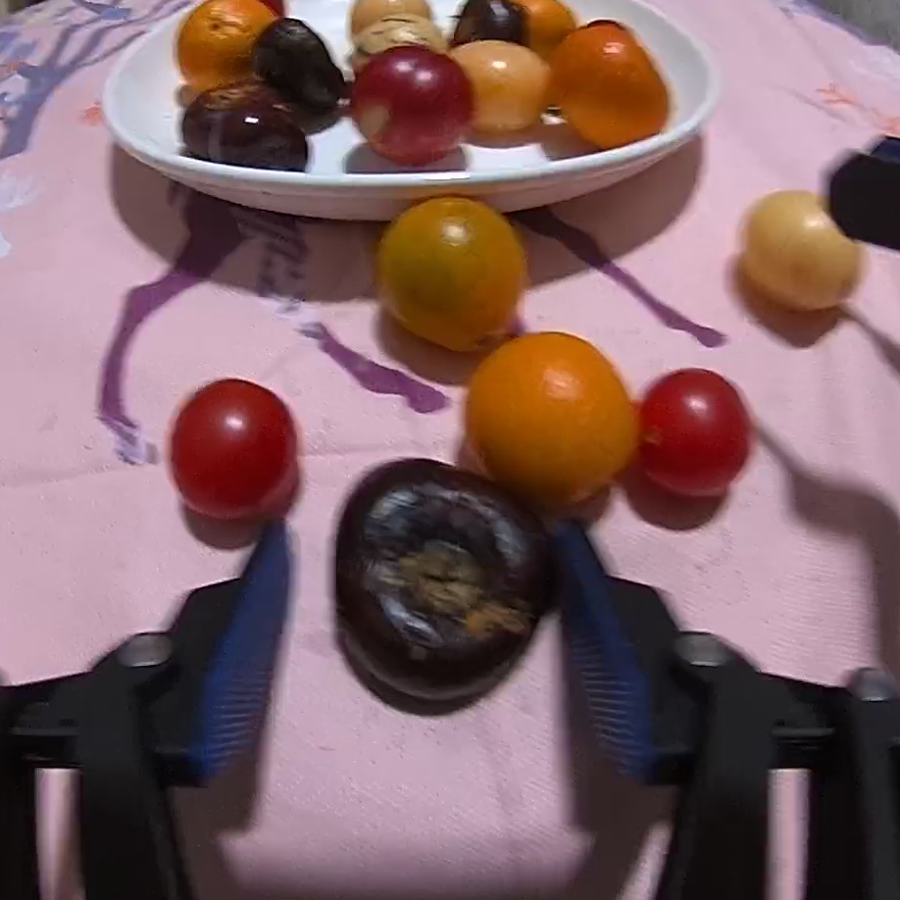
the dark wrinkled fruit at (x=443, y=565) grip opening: 39 mm
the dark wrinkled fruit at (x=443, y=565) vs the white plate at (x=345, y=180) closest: the dark wrinkled fruit
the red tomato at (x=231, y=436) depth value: 116 mm
